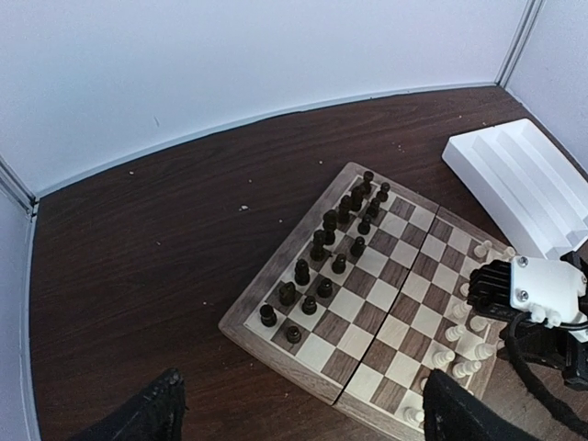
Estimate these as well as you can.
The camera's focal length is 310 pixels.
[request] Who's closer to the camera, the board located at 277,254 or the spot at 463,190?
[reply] board located at 277,254
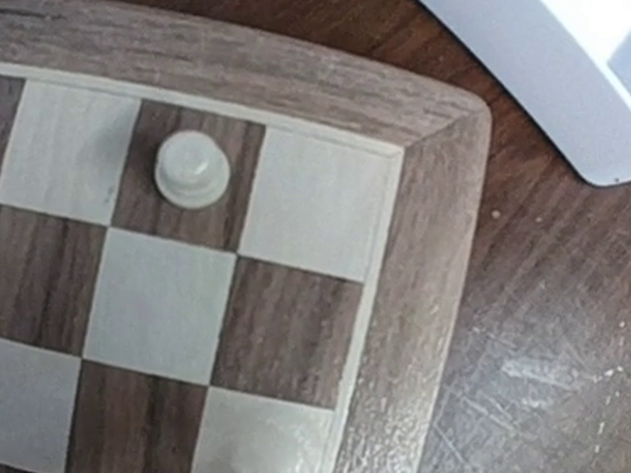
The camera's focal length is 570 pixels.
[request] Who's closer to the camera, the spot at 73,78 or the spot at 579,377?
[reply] spot at 73,78
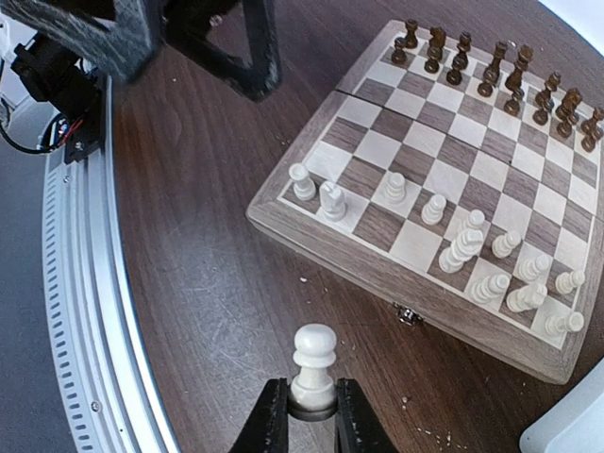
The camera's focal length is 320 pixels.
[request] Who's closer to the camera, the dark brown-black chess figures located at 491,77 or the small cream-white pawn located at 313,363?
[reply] small cream-white pawn
